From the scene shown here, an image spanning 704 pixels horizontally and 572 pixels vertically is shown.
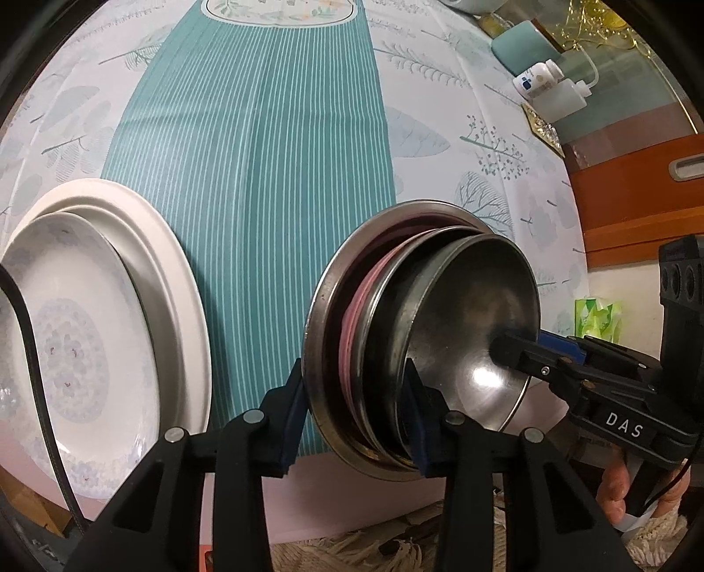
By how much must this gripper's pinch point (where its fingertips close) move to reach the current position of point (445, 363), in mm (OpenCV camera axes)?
(51, 0, 6)

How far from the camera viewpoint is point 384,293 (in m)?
0.092

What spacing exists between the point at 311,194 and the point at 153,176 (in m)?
0.114

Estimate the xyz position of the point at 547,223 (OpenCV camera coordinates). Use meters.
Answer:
(0.255, -0.097, 0.273)

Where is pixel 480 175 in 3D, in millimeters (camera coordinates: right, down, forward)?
(131, -124, 231)

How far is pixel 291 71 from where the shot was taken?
0.169 metres

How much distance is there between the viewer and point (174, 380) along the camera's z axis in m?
0.121

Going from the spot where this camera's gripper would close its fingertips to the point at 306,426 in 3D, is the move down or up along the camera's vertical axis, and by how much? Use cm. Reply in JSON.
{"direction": "down", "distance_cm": 5.0}

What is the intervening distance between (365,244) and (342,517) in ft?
0.682

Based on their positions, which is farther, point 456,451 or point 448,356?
point 448,356

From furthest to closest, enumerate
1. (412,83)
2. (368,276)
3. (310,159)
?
(412,83)
(310,159)
(368,276)

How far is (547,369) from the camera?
0.111 m

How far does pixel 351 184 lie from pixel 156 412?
0.614 ft

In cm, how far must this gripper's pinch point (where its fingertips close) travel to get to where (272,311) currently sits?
6.2

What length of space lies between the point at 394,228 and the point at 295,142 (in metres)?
0.115

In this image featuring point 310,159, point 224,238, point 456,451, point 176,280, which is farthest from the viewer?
point 310,159

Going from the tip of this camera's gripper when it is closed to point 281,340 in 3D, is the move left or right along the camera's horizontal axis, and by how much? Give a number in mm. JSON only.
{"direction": "left", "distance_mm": 42}

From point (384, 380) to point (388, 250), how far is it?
0.052m

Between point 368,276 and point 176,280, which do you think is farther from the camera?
point 176,280

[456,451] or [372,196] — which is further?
[372,196]

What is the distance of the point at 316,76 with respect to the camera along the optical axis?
0.176 m

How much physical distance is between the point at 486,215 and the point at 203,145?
0.249 meters

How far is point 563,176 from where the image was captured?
1.041 ft

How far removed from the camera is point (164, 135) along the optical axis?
134 millimetres

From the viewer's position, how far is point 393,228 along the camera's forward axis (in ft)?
0.368

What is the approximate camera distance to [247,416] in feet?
0.247

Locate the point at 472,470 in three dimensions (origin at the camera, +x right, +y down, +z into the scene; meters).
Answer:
(0.031, 0.043, 0.053)
